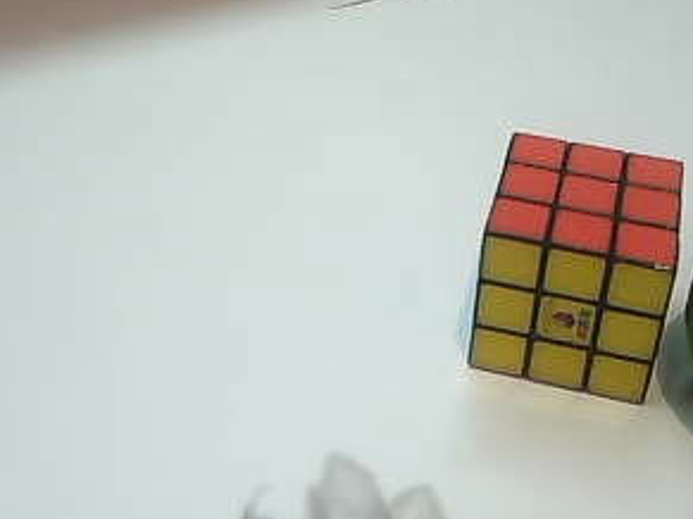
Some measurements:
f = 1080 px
In camera coordinates, point [351, 105] has a depth of 0.469 m.
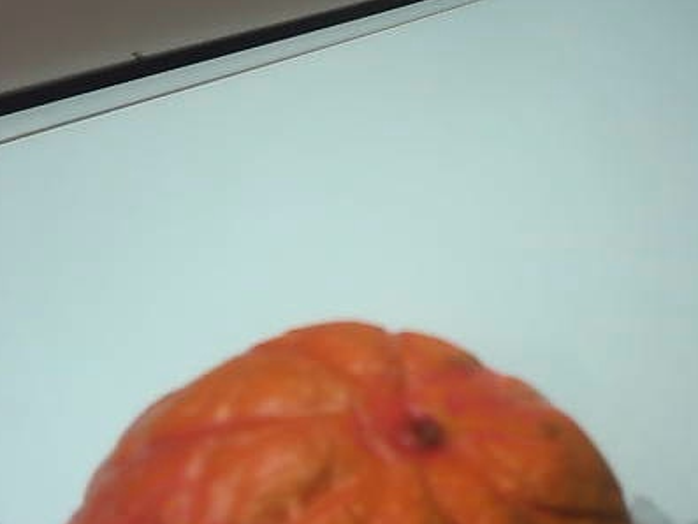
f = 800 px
In camera coordinates, point [94, 125] has a depth of 0.326 m.
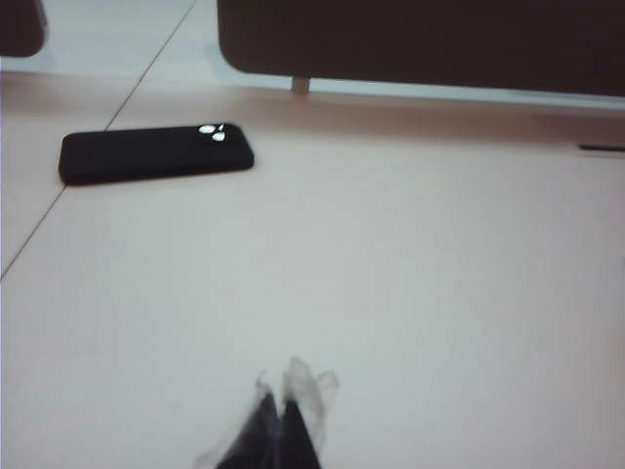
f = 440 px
In camera coordinates, point [293, 291] has a depth of 0.290 m.
